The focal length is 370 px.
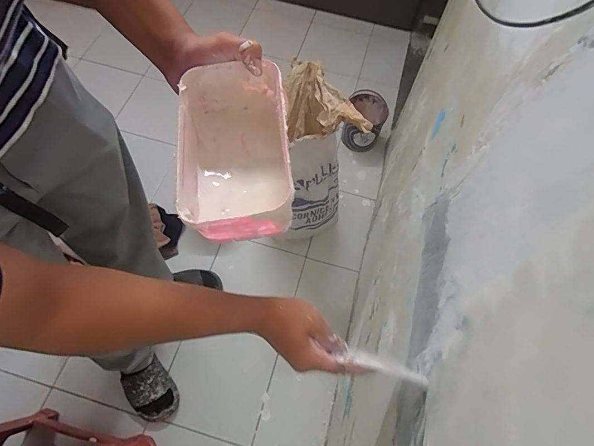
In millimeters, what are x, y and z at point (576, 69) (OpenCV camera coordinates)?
(226, -124, 302)

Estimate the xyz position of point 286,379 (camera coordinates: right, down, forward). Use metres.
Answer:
(-0.033, 0.480, 1.143)

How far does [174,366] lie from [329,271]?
1.886ft

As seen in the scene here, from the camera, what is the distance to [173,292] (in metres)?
0.425

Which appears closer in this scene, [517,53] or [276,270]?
[517,53]

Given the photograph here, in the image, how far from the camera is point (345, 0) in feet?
5.652

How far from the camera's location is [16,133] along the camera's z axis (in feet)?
1.709

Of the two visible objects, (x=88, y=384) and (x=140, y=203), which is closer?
(x=140, y=203)

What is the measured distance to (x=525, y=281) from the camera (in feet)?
0.959

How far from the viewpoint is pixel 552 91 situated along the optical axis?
1.086 feet

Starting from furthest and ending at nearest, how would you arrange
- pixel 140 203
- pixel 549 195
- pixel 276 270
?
pixel 276 270 > pixel 140 203 > pixel 549 195

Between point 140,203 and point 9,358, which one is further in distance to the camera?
point 9,358

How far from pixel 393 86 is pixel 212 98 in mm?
1493

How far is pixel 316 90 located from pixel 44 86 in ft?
1.839

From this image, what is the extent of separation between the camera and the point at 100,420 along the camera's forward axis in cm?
105.8

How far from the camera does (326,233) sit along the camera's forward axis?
4.459 feet

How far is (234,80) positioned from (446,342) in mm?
379

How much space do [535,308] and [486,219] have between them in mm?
137

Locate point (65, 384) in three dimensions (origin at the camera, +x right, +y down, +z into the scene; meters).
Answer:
(-0.681, 0.475, 1.098)

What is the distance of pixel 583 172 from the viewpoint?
0.261 meters

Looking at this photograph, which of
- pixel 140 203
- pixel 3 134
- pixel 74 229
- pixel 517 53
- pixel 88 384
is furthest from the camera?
pixel 88 384

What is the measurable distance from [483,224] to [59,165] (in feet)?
2.033

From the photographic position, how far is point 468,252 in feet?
1.370
